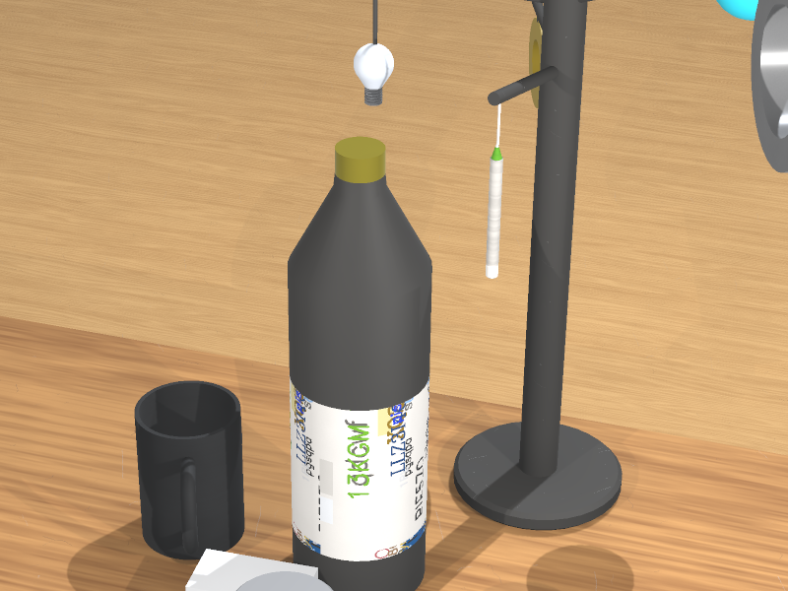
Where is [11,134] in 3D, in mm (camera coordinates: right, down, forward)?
(-655, -276, 3333)

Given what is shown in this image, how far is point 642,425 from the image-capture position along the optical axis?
8.497ft

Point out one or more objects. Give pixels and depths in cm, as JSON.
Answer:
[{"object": "mug", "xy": [190, 468], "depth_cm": 125.0}, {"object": "pen", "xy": [493, 214], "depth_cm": 118.9}]

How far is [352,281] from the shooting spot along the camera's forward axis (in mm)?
1144

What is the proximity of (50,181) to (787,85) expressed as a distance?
7.201ft

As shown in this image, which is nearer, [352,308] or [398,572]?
[352,308]

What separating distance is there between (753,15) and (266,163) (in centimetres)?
205.5

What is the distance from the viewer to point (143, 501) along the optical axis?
130.4cm

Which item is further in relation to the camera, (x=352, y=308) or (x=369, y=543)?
(x=369, y=543)

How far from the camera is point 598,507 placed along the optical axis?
1.342 m

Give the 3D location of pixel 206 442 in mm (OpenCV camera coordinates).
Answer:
(-121, 95, 1261)

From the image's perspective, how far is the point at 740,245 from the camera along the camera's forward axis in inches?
118.92

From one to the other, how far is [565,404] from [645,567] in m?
1.329

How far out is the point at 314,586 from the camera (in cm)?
107.8

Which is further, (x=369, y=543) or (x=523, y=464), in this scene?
(x=523, y=464)

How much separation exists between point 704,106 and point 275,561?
2.347m

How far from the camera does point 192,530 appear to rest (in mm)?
1248

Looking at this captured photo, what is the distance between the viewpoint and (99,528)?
1334mm
